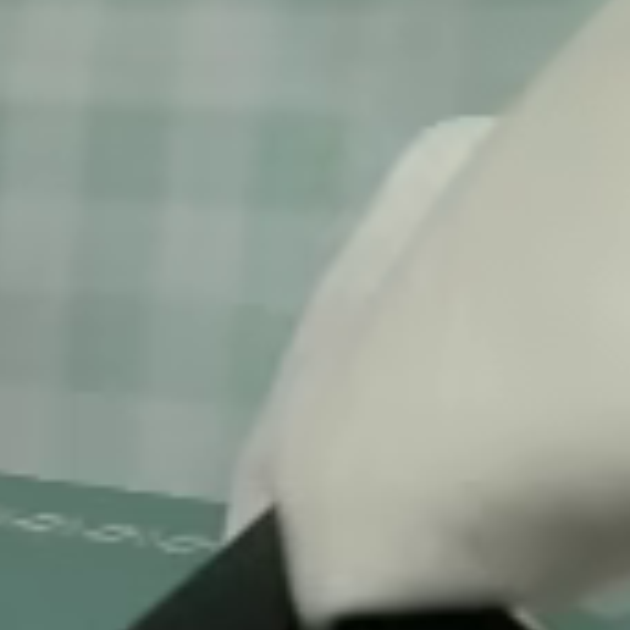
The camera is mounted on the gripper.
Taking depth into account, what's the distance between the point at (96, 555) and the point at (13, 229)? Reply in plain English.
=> Looks like 14.4cm.
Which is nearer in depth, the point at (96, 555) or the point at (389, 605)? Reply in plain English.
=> The point at (389, 605) sits closer.
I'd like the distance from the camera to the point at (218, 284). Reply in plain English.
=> I'd estimate 50.9cm.
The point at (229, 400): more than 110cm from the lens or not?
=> no
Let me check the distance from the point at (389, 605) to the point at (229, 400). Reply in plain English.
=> About 36.6cm.
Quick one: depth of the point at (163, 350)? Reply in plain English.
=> 52.1cm or so.
